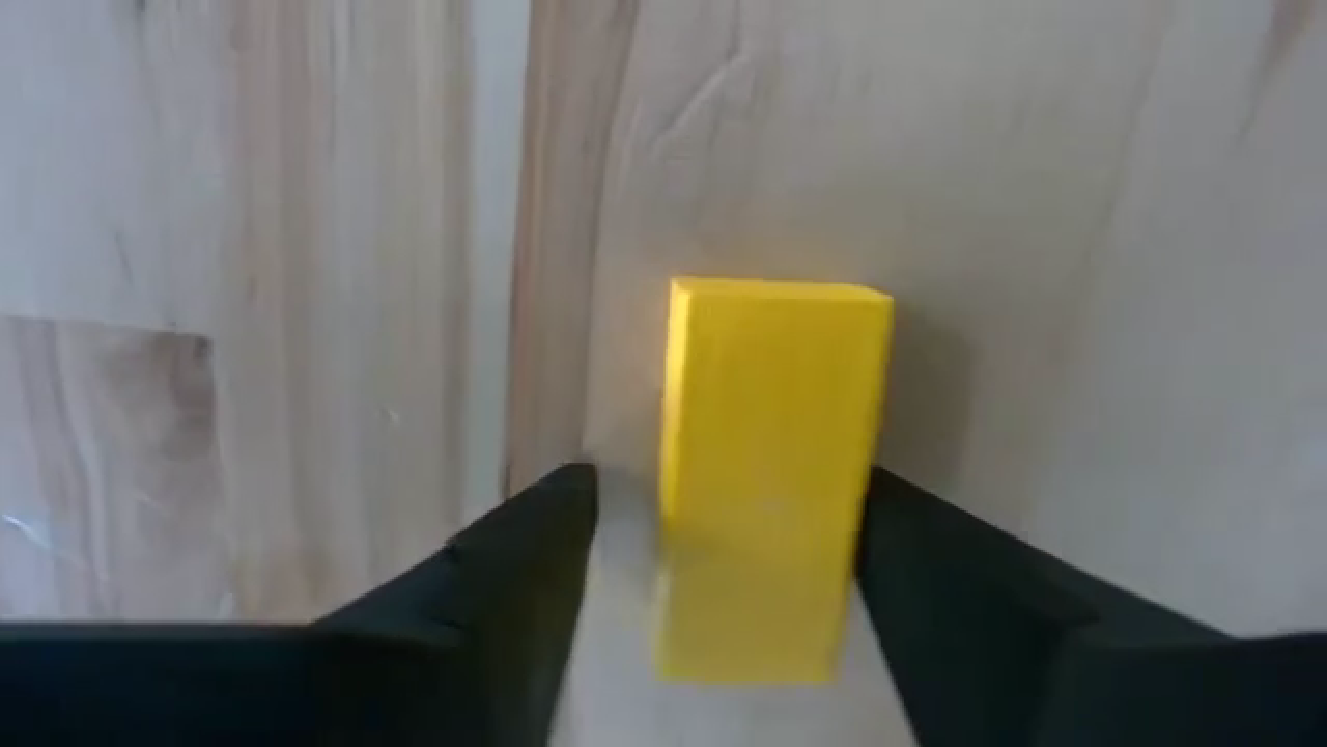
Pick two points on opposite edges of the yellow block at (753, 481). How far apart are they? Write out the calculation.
True size ≈ 2.6 cm
Edges: (661, 475), (864, 489)
Size in pixels = √((864 − 661)² + (489 − 475)²) = 203 px
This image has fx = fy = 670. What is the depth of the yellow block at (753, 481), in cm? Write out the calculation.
Distance from the camera = focal length × true size / size in pixels = 670 × 2.6 / 203 = 8.6 cm
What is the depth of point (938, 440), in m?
0.102
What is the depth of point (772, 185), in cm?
9.0
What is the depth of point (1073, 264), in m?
0.095
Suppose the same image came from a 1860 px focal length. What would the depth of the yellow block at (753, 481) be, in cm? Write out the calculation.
Distance from the camera = focal length × true size / size in pixels = 1860 × 2.6 / 203 = 23.8 cm
